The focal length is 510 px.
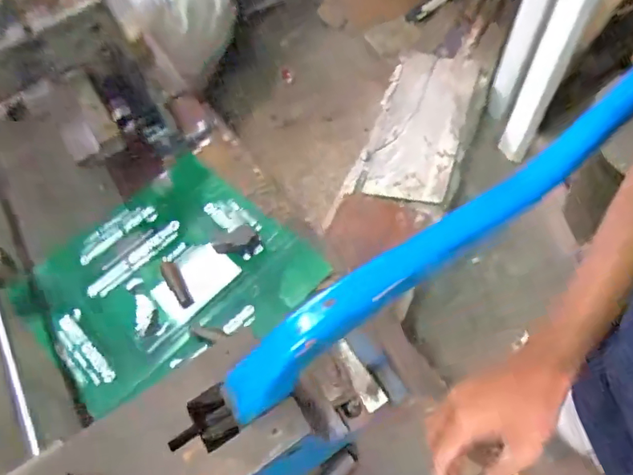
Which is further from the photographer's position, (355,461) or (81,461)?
(355,461)

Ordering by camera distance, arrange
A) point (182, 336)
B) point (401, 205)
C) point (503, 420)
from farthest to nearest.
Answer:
point (401, 205) → point (182, 336) → point (503, 420)

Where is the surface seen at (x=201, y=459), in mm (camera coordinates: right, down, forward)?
(-86, 169, 396)

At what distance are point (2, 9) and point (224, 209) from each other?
76.7cm

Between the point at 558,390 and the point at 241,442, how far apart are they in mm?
246

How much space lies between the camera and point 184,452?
40.2 cm

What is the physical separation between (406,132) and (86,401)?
123.0cm

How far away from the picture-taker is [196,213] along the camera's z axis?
690 mm

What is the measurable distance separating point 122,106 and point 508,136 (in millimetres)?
1135

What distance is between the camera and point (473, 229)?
41.9 cm

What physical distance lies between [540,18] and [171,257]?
1.287 metres

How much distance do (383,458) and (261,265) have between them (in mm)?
267

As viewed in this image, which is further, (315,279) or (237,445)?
(315,279)

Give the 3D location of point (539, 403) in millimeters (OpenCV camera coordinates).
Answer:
(173, 129, 380)

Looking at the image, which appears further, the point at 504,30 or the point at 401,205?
the point at 504,30

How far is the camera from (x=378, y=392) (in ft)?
1.521

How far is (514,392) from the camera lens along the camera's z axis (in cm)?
38.6

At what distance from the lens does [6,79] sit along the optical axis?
651 mm

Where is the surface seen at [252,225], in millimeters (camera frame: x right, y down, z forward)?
(-79, -15, 652)

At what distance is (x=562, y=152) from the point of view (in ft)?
1.420

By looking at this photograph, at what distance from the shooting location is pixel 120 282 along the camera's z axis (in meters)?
0.645

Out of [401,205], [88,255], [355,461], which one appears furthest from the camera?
[401,205]

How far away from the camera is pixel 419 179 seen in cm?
151.2
